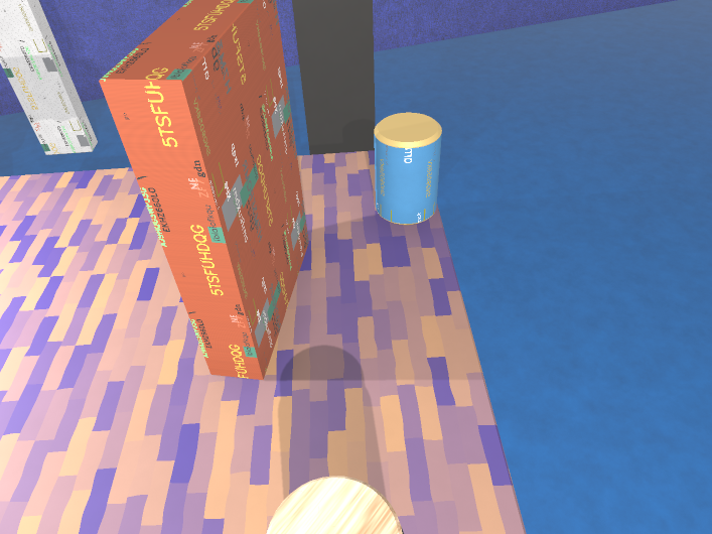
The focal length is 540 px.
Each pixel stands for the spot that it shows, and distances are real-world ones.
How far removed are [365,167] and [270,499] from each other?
0.46m

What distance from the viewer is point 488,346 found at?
5.264ft

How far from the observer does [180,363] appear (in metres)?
0.51

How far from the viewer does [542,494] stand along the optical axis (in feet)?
4.18

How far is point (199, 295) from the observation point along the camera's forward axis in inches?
16.56

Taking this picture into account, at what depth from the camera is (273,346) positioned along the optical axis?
1.680ft

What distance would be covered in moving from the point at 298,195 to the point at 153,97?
0.872 ft

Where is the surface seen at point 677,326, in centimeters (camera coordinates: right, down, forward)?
(95.5, 17.8, 162.8)

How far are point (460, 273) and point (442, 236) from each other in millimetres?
1238

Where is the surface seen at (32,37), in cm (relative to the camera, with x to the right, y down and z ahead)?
(-132.2, -93.6, 219.9)

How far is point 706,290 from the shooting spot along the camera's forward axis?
5.680 feet

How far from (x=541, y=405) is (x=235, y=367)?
1.18 metres

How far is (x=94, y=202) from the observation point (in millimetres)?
711

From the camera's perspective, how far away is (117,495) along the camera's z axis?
414 mm

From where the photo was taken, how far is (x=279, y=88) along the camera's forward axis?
476 millimetres

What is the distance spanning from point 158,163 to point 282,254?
0.20m

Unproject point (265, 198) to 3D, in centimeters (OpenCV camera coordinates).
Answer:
(-7.7, -5.8, 45.8)
